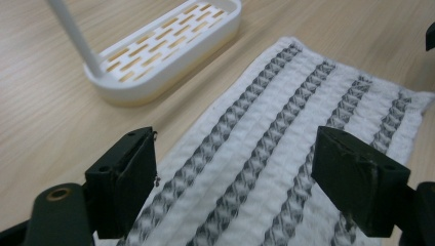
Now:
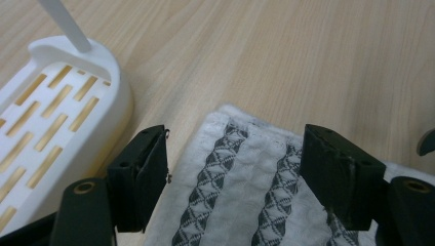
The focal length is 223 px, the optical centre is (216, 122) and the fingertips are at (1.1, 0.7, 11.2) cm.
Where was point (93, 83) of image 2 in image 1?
[221, 13]
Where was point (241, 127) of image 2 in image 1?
[298, 47]
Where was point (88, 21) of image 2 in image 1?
out of view
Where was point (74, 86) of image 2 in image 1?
[212, 12]
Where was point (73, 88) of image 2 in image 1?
[211, 13]
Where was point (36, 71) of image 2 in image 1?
[193, 3]
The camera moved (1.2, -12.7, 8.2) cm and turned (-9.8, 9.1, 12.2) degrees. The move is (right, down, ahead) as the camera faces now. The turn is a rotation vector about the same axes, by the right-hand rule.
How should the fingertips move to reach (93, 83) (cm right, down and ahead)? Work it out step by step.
Match in image 1: (221, 13)
Lens distortion: small
Without the rotation = (221, 13) rotated by (9.8, -9.1, -12.2) degrees = (153, -36)
Shift in y = -36 - 83 = -119 px
Pixels from centre = -36 - 122 = -158 px
Depth = (focal length · move down - pixels from centre · move ahead) / shift = (223 · (-12.7) - (-158) · 8.2) / (-119) = (-2832.1 - (-1295.6)) / (-119) = -1536.5 / (-119) = 12.9 cm
Right of the camera = (x - centre x) · depth / focal length = (93 - 216) · 12.9 / 223 = -7.1 cm
Down from the camera = (y - centre y) · depth / focal length = (83 - 122) · 12.9 / 223 = -2.3 cm
From the fingertips = (right, down, depth) - fingertips = (-7.1, -2.3, 12.9) - (1.1, 0.7, 11.2) = (-8.2, -3.0, 1.7) cm
Between the fingers? no
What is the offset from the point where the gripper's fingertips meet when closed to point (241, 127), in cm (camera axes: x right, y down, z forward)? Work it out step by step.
Match in image 1: (298, 47)
Lens distortion: small
Without the rotation = (298, 47) rotated by (9.8, -9.1, -12.2) degrees = (243, -7)
Shift in y = -7 - 127 = -134 px
Pixels from centre = -7 - 122 = -129 px
Depth = (focal length · move down - pixels from centre · move ahead) / shift = (223 · (-12.7) - (-129) · 8.2) / (-134) = (-2832.1 - (-1057.8)) / (-134) = -1774.3 / (-134) = 13.2 cm
Right of the camera = (x - centre x) · depth / focal length = (241 - 216) · 13.2 / 223 = 1.5 cm
Down from the camera = (y - centre y) · depth / focal length = (127 - 122) · 13.2 / 223 = 0.3 cm
From the fingertips = (right, down, depth) - fingertips = (1.5, 0.3, 13.2) - (1.1, 0.7, 11.2) = (0.4, -0.4, 2.0) cm
Between the fingers? no
